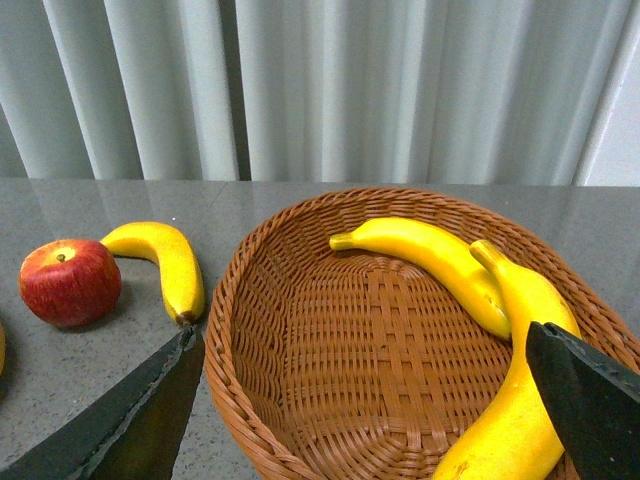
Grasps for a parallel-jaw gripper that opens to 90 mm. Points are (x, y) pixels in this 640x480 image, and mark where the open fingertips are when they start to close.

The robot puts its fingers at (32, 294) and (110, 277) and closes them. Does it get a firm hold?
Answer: No

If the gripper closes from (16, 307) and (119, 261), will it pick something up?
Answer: Yes

